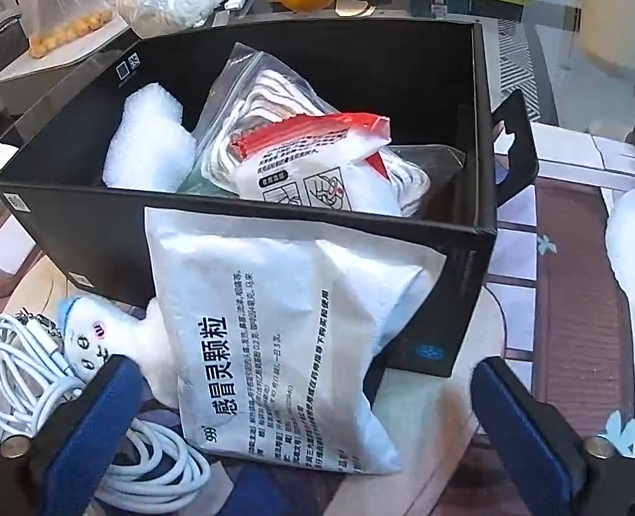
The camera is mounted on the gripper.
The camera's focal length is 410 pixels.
* **the point at <22, 441> depth:** 6.4 cm
* **depth reading for the point at <274, 0>:** 42.5 cm
* **viewer distance to the point at <328, 172>:** 10.5 cm
